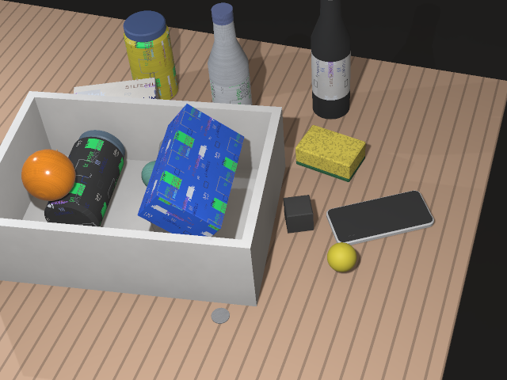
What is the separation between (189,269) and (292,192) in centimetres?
24.0

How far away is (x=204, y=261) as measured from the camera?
1.086 meters

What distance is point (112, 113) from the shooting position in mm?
1274

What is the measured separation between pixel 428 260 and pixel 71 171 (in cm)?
49.5

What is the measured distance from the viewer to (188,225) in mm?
1111

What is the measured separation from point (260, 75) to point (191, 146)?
1.163 ft

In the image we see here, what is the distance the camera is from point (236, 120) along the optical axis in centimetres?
124.2

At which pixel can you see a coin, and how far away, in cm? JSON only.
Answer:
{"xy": [220, 315], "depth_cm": 112.9}

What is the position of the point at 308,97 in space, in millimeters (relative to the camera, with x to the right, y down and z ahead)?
(90, -151, 1417)

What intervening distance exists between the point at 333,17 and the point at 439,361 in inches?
20.09

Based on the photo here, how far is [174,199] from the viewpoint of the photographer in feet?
3.573

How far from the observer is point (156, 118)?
1266 millimetres

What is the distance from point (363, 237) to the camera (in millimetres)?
1196

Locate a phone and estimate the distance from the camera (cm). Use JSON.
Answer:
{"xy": [379, 218], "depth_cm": 121.8}

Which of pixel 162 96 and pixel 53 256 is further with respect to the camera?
pixel 162 96

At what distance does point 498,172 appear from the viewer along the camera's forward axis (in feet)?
7.504

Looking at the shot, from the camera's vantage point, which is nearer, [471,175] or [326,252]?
[326,252]

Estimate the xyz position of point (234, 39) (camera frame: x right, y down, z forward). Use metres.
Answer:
(-0.027, -0.215, 1.236)
